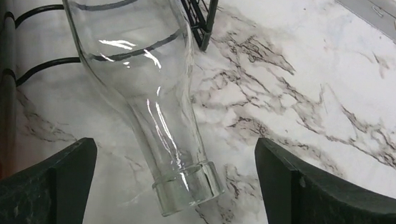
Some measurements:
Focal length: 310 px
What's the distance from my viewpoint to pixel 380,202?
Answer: Pixel 380,202 sits about 2.9 in away.
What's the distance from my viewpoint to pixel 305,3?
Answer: Pixel 305,3 sits about 9.1 in away.
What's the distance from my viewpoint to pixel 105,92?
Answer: Pixel 105,92 sits about 7.4 in away.
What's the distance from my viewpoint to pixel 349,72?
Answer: Pixel 349,72 sits about 8.7 in away.
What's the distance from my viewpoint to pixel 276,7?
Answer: Pixel 276,7 sits about 9.0 in away.
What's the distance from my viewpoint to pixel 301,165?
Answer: Pixel 301,165 sits about 4.3 in away.
